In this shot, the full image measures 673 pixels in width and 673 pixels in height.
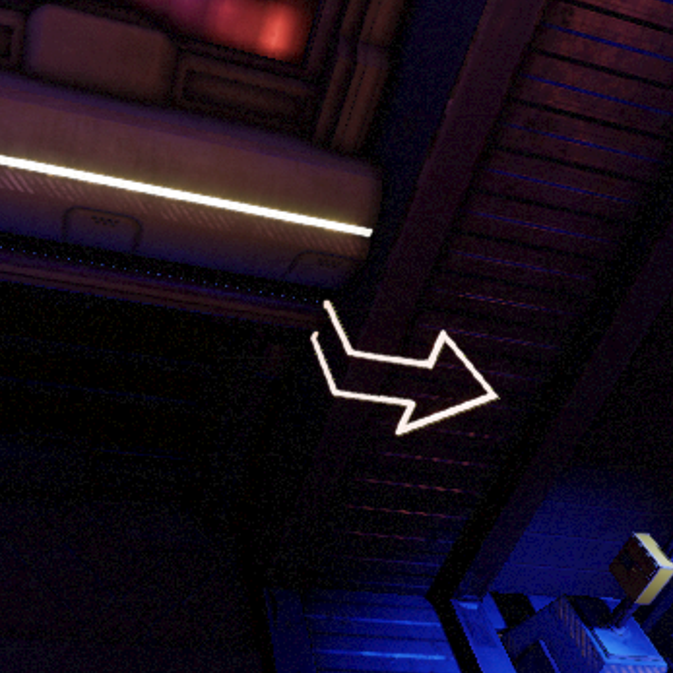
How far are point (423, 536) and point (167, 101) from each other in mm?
5127

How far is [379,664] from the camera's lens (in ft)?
22.1

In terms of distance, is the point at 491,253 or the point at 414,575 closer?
the point at 491,253

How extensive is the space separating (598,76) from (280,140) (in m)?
2.41

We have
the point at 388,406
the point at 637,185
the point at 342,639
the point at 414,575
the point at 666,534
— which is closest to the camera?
the point at 637,185

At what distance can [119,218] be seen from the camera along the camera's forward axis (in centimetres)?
453

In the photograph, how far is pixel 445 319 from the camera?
561cm

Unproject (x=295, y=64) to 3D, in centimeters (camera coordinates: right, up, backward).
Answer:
(-38, 248, -537)

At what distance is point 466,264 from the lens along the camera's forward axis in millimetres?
5354

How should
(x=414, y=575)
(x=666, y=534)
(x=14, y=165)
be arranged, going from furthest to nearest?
(x=666, y=534)
(x=414, y=575)
(x=14, y=165)

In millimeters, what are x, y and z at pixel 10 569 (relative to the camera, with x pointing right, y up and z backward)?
(-3316, -2322, -6151)

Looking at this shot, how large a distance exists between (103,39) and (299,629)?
5.69 metres

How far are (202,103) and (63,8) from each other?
1.37m

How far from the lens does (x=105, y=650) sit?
5034 millimetres

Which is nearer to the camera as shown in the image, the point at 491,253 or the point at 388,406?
the point at 491,253

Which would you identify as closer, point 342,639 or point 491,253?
point 491,253

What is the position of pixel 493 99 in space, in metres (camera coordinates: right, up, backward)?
(1.06, 1.67, -4.38)

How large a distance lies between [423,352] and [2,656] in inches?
163

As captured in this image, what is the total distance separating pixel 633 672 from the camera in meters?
6.92

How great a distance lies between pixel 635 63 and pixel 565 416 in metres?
3.10

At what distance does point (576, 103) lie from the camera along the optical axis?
15.8 ft

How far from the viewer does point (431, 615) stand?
748 centimetres

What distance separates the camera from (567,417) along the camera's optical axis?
6295 millimetres
